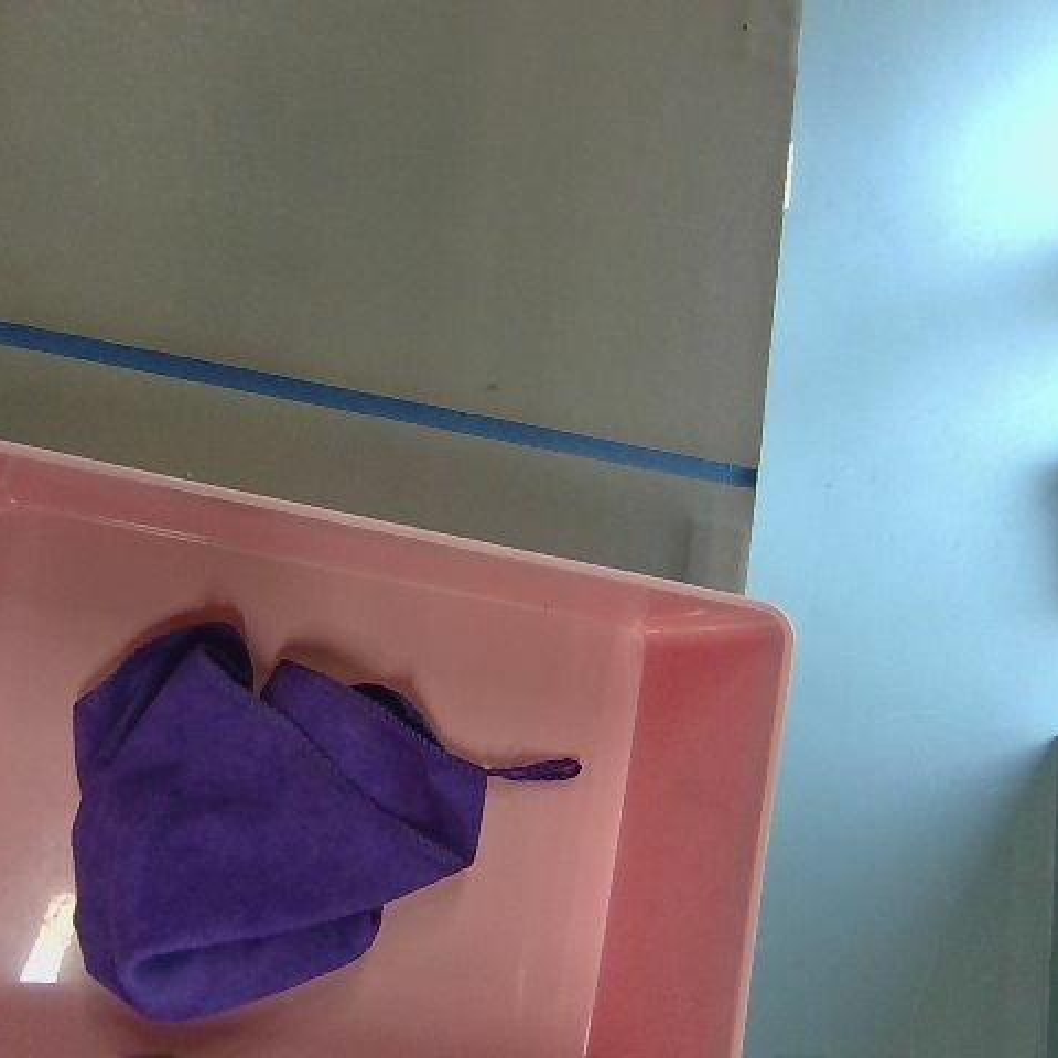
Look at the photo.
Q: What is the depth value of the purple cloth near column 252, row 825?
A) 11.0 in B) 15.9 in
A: B
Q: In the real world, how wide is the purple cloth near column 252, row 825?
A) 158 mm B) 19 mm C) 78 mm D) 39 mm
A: A
